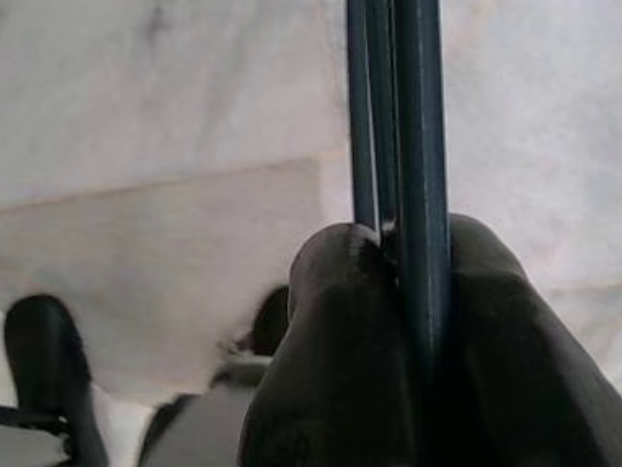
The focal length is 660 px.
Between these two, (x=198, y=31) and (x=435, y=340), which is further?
(x=198, y=31)

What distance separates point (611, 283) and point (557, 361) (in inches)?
25.21

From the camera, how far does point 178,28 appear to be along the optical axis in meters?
0.624

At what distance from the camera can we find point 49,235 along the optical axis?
0.623m

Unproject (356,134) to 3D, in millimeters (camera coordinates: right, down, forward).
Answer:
(7, -15, 99)

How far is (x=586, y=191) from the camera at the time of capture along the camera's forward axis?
638 mm

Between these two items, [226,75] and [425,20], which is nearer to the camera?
[425,20]

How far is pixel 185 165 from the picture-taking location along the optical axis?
0.629m

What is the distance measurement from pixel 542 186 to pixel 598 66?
0.128 meters

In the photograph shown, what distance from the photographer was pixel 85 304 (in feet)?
2.063

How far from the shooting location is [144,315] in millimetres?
631

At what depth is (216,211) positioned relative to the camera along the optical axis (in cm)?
62.7

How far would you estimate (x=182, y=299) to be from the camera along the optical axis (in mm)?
631

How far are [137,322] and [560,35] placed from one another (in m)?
0.490

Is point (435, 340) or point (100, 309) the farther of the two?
point (100, 309)

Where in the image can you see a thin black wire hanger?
(394,33)

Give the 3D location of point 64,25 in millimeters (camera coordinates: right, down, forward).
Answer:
(-236, -199, 622)

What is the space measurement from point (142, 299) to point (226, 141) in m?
0.172
